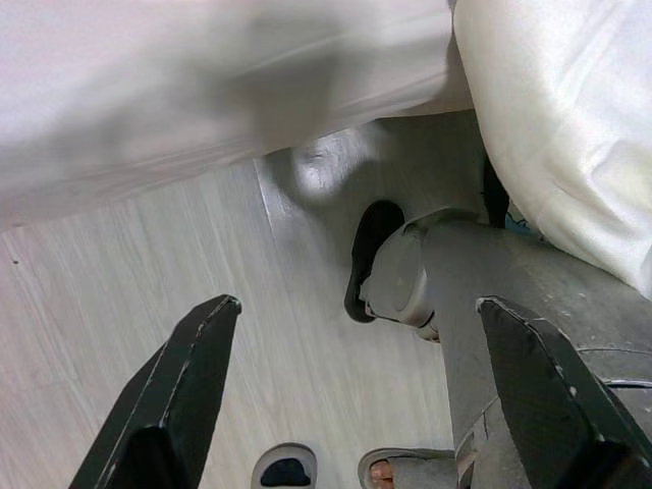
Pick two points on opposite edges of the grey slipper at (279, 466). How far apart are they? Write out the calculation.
True size: about 10.5 cm
Edge pixels: (255, 466), (316, 466)
Size in pixels = 316 - 255 = 61 px
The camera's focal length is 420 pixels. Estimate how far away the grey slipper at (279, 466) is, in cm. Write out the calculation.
Depth = focal length * true size / size in pixels = 420 * 10.5 / 61 = 72.3 cm
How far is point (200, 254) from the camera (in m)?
0.619
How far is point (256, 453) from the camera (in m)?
0.697
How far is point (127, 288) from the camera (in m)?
0.626
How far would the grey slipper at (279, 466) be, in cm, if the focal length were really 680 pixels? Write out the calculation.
Depth = focal length * true size / size in pixels = 680 * 10.5 / 61 = 117.0 cm
